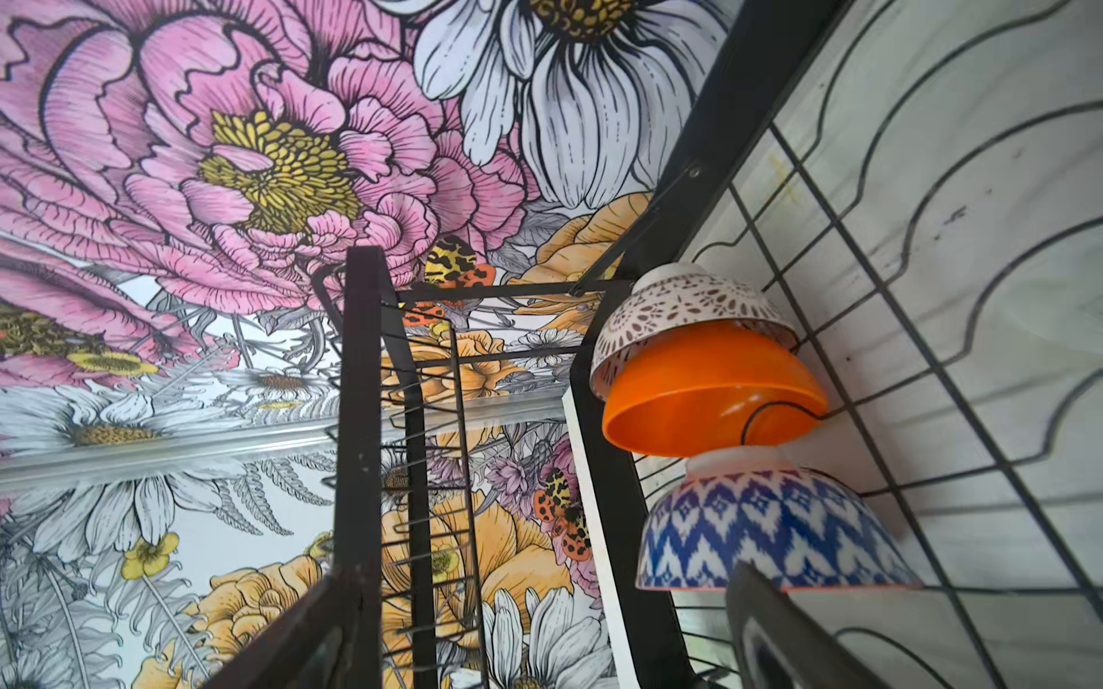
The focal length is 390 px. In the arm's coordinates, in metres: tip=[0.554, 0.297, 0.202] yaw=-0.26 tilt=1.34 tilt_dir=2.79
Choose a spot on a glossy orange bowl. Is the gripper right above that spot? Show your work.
Glossy orange bowl: pixel (660, 393)
Spot straight below the gripper: (1009, 481)
Error right in the picture ≈ -0.078 m
Error up in the picture ≈ 0.003 m
Picture right, in the arm's axes = (cos(yaw), sin(yaw)) = (cos(-0.26), sin(-0.26)) = (0.966, -0.257)
Picture up, in the arm's axes = (-sin(yaw), cos(yaw)) = (0.257, 0.966)
Move = error right × picture right + error up × picture up = -0.078 × (0.966, -0.257) + 0.003 × (0.257, 0.966) = (-0.075, 0.023) m
New position = tip + move = (0.554, 0.297) + (-0.075, 0.023) = (0.479, 0.320) m
Distance to move = √((-0.075)² + 0.023²) = 0.078 m
Lined up (within 0.02 m)? 0.078 ≥ 0.02, so no
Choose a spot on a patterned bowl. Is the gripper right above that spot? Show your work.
Patterned bowl: pixel (691, 297)
Spot straight below the gripper: (1009, 481)
Error right in the picture ≈ -0.098 m
Error up in the picture ≈ 0.040 m
Picture right, in the arm's axes = (cos(yaw), sin(yaw)) = (cos(-0.26), sin(-0.26)) = (0.966, -0.257)
Picture up, in the arm's axes = (-sin(yaw), cos(yaw)) = (0.257, 0.966)
Move = error right × picture right + error up × picture up = -0.098 × (0.966, -0.257) + 0.040 × (0.257, 0.966) = (-0.084, 0.064) m
New position = tip + move = (0.554, 0.297) + (-0.084, 0.064) = (0.470, 0.361) m
Distance to move = √((-0.084)² + 0.064²) = 0.106 m
Lined up (within 0.02 m)? 0.106 ≥ 0.02, so no
